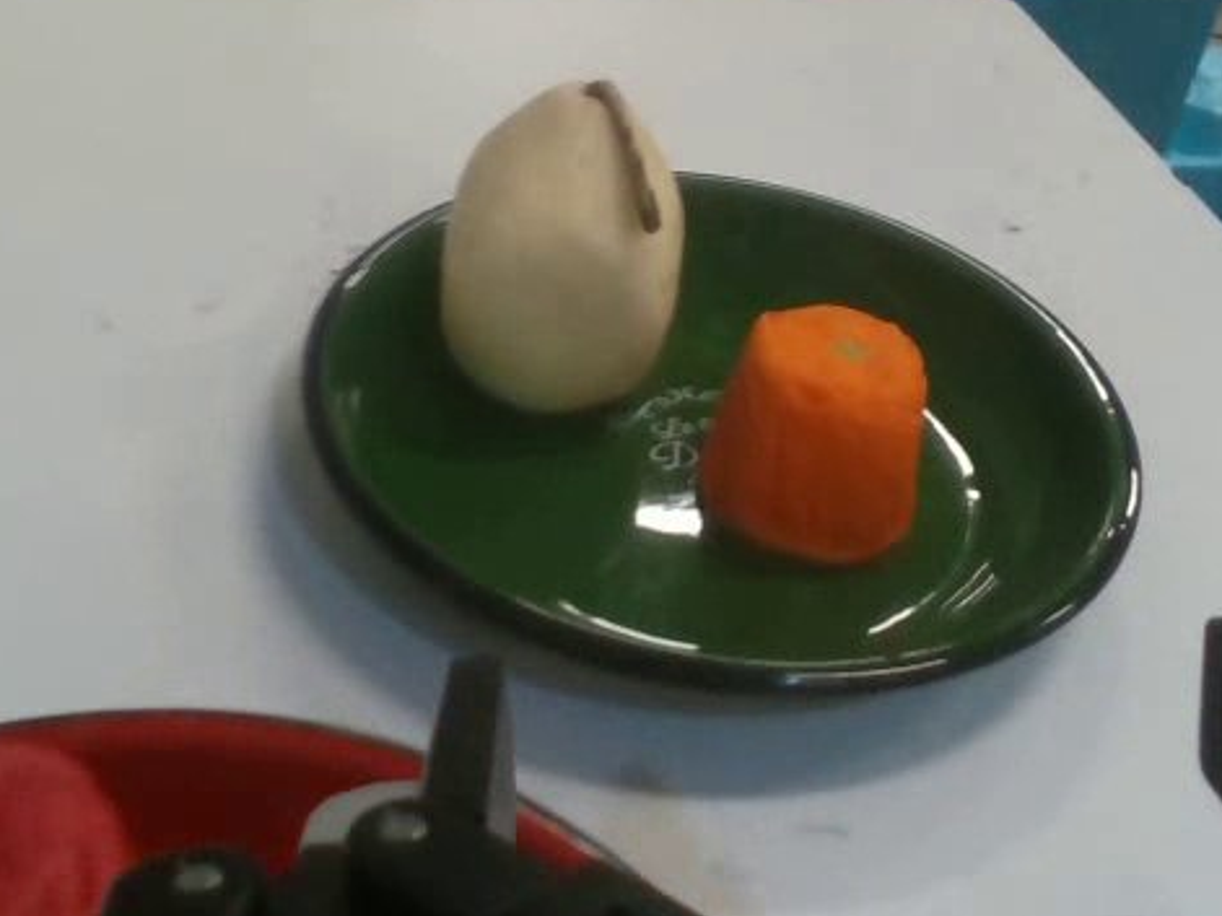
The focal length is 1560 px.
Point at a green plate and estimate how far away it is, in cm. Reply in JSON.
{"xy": [1023, 447], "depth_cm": 44.5}
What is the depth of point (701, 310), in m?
0.498
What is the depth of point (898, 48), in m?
0.692
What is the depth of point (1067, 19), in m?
1.081
